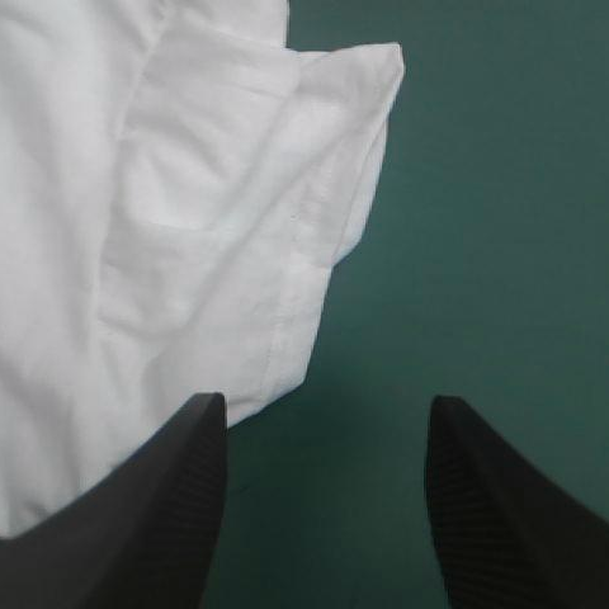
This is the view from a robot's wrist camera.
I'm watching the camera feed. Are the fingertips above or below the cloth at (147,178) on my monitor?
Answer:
The fingertips appear below the cloth at (147,178) in the image.
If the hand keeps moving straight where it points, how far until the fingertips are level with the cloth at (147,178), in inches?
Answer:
5.3 in ahead.
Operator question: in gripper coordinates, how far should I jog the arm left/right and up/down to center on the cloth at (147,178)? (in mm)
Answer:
You'd move 67 mm to the left and 23 mm up.
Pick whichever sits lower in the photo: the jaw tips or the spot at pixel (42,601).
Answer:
In the photo, the spot at pixel (42,601) appears lower than the jaw tips.
